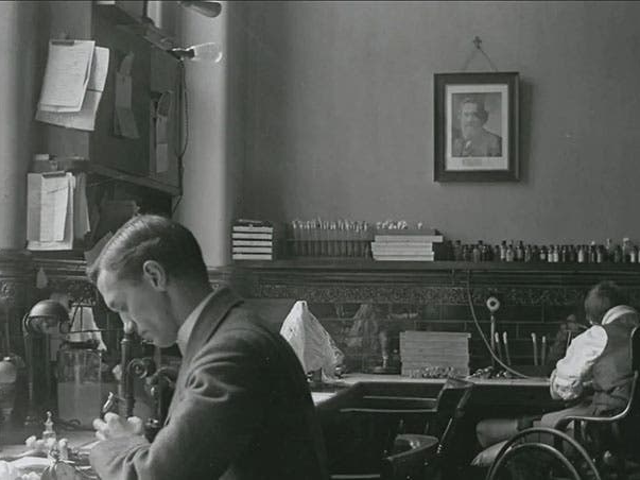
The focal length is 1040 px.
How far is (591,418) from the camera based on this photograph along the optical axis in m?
5.19

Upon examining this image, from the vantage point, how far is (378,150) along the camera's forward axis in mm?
7858

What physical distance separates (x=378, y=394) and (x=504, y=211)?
1.84 metres

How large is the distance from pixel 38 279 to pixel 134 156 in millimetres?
1296

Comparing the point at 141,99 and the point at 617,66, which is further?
the point at 617,66

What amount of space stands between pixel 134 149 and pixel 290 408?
3.99 meters

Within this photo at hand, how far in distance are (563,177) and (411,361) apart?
178 centimetres

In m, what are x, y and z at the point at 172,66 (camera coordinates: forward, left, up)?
(6.75, 0.96, 1.13)

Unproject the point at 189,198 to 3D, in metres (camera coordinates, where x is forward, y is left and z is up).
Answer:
(7.46, 0.94, 0.30)

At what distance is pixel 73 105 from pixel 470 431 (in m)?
3.68

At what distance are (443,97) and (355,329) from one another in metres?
1.85

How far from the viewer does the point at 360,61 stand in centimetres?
791

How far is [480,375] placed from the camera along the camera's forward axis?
7207mm

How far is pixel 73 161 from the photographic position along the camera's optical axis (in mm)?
4868

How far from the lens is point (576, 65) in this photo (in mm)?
7768

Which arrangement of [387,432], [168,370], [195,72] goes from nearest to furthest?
[168,370] < [387,432] < [195,72]

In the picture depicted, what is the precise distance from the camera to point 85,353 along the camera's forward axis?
4.37 meters

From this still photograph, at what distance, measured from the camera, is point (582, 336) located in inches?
238

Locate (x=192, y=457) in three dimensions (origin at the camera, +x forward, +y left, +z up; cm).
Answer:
(198, 24, -41)

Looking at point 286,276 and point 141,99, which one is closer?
point 141,99

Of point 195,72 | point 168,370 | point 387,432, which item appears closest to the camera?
point 168,370

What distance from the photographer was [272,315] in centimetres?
744
